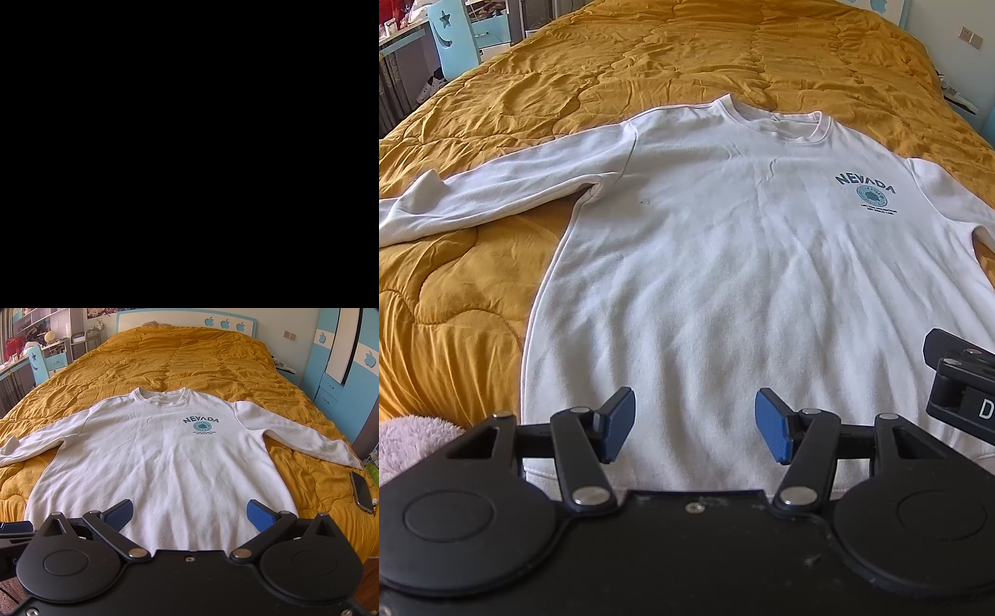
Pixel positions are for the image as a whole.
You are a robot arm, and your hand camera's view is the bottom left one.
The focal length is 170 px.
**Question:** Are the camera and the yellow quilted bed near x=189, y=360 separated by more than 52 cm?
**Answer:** Yes.

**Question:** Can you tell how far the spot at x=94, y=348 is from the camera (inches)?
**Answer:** 55.1 in.

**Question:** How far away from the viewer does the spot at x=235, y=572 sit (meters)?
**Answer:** 0.048 m.

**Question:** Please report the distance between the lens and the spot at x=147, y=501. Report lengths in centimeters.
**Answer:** 28.9 cm.

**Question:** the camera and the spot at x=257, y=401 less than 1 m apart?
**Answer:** Yes.

